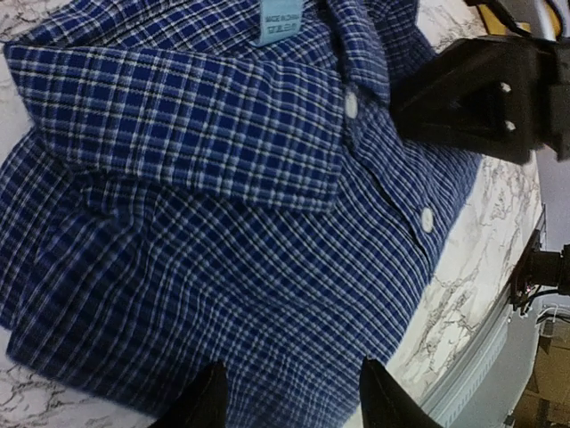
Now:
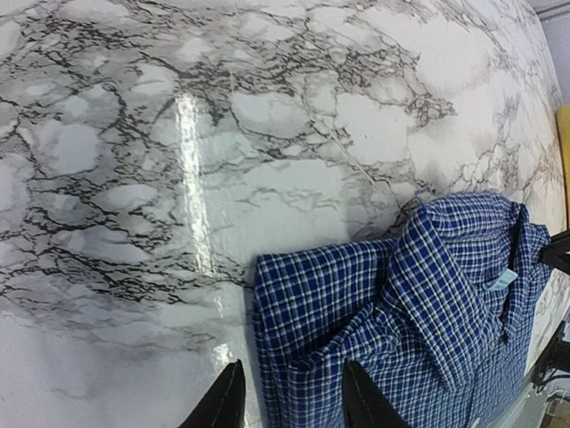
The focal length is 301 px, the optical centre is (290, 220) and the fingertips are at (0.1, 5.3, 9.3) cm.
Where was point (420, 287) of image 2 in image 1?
[109, 130]
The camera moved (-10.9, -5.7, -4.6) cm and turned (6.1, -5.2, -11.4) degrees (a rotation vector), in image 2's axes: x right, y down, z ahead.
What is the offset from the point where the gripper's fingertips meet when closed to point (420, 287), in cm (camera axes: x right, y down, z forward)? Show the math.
Same point in image 1: (109, 130)
Lens distortion: too large to triangulate
Depth ≈ 13.0 cm
Right of the camera ≈ 6.1 cm
Down from the camera ≈ 3.2 cm
From the fingertips = (right, down, depth) - fingertips = (6.1, 3.2, 13.0) - (0.1, 5.3, 9.3) = (6.0, -2.1, 3.7) cm
Between the fingers? no
